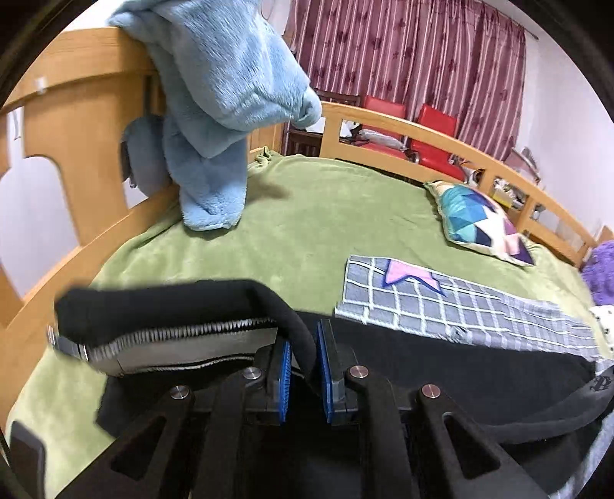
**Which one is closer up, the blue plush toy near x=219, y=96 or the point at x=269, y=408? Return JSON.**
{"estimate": "point at x=269, y=408"}

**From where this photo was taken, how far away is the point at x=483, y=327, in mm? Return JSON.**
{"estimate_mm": 302}

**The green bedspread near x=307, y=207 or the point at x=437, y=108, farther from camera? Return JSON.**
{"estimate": "point at x=437, y=108"}

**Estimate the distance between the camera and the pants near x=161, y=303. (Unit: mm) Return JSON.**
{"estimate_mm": 136}

